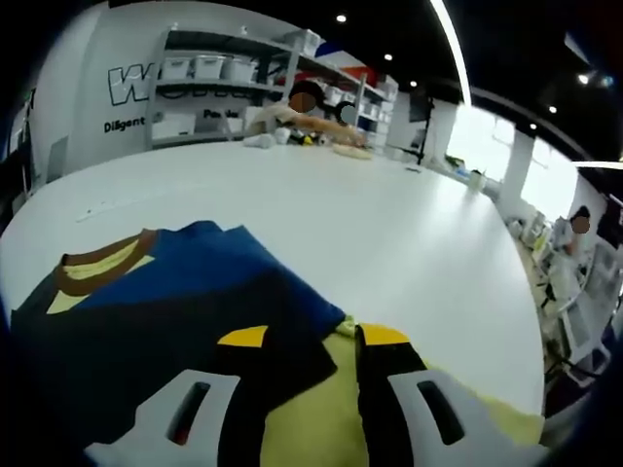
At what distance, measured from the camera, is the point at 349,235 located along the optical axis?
25.4 cm

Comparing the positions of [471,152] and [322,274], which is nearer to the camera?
[322,274]

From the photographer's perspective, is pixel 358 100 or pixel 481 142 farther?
pixel 481 142

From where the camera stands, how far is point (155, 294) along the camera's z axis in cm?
11.2

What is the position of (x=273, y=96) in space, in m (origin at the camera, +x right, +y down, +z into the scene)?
(-0.609, -1.913, 2.421)

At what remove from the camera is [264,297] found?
0.446 feet

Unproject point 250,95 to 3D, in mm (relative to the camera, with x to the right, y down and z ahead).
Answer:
(-890, -1854, 2262)

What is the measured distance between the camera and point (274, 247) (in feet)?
0.675

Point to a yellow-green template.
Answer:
(325, 413)

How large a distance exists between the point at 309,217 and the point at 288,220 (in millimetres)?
32

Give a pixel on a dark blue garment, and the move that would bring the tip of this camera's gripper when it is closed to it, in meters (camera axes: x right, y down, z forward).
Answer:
[185, 297], offset (-0.089, -0.005, -0.005)

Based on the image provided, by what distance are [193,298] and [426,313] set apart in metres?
0.189

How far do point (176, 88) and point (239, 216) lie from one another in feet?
7.438

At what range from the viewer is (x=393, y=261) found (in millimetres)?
220

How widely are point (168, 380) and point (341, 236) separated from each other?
0.732 ft

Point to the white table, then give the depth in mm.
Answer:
[389,233], 278 mm

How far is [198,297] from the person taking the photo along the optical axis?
0.123 m

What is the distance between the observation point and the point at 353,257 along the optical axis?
215mm

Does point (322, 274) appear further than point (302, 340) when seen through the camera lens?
Yes

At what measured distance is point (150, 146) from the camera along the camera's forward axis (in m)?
1.224
